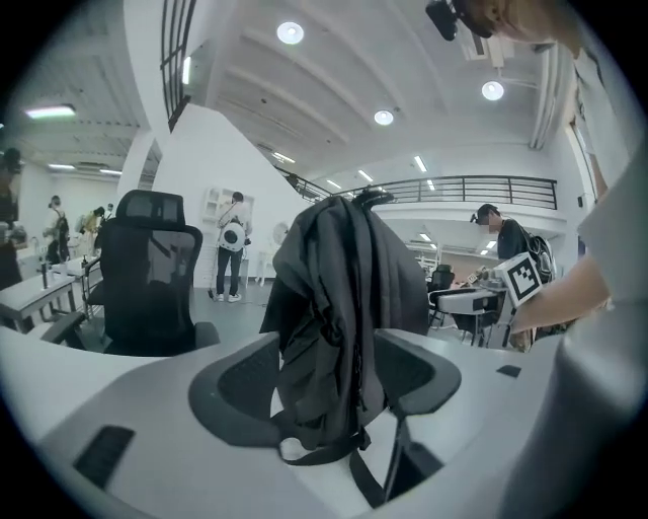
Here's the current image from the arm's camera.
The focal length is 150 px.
Please report the distance between the lens and the surface at (x=288, y=127). Round it.
Answer: approx. 4.6 metres
By how much does the camera's distance to the surface at (x=314, y=146) exceed its distance to the surface at (x=305, y=275)? Round it.
Answer: approx. 5.4 metres
Estimate how far the surface at (x=305, y=275) lies from the surface at (x=296, y=158) in the physical scene. Round it.
Answer: approx. 8.0 metres
Quick check: how far is the surface at (x=225, y=318) from the surface at (x=351, y=149)? Round it.
Answer: approx. 6.9 metres
Out of the surface at (x=351, y=149) and the surface at (x=236, y=169), which is closer in?
Answer: the surface at (x=236, y=169)
